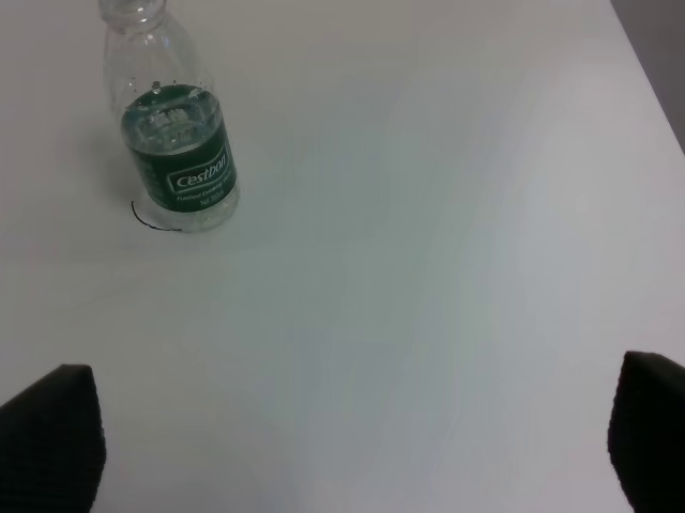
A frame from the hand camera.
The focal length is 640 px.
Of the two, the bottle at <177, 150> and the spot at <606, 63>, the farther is the spot at <606, 63>.
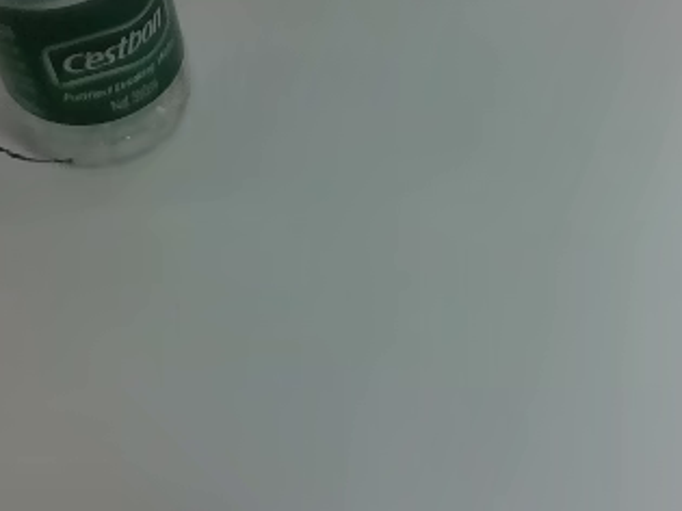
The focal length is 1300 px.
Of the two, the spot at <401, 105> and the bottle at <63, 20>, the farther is the spot at <401, 105>.
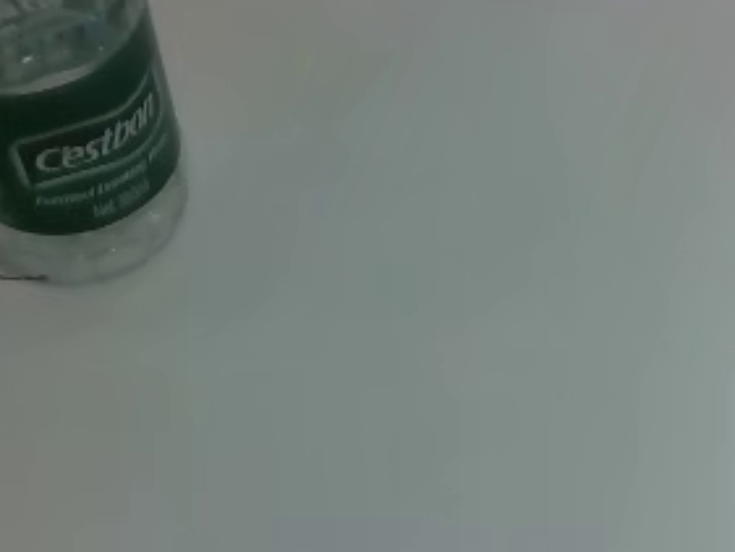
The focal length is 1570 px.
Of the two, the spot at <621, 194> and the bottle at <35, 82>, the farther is the spot at <621, 194>.
